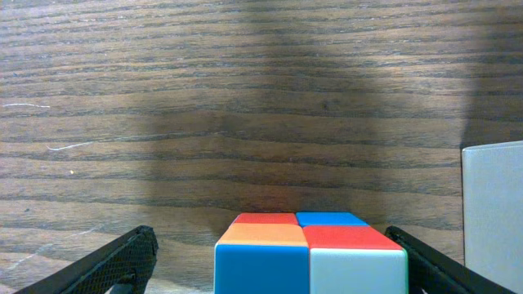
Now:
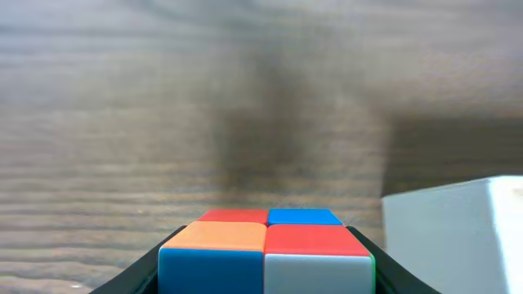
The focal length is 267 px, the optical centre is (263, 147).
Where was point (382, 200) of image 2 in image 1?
[462, 152]
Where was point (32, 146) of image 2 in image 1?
out of view
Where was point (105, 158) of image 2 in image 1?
[13, 88]
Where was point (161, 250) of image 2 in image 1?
on the gripper
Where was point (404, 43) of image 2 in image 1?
out of view
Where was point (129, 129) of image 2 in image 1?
[47, 41]
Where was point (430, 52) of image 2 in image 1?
out of view
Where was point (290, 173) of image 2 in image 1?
[309, 108]
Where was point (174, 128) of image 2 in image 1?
[118, 38]
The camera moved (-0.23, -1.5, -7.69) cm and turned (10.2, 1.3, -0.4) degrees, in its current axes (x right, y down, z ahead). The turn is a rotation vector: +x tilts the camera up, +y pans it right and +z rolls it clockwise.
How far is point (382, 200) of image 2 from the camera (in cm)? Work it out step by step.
In image 1: (462, 152)
Lens distortion: small
With the camera's turn undone = (462, 152) rotated by (-10.2, -1.3, 0.4) degrees = (456, 201)
Shift in x = 456 - 382 = 74 px
Pixels from centre = 456 - 263 = 193 px
Depth = (focal length * move right - pixels from centre * move ahead) / shift = (267 * (-0.23) - 193 * (-7.69)) / 74 = (-61.41 - (-1484.17)) / 74 = 1422.76 / 74 = 19.2 cm
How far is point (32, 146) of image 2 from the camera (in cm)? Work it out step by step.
In image 1: out of view, so can't triangulate
Depth ≈ 21.1 cm
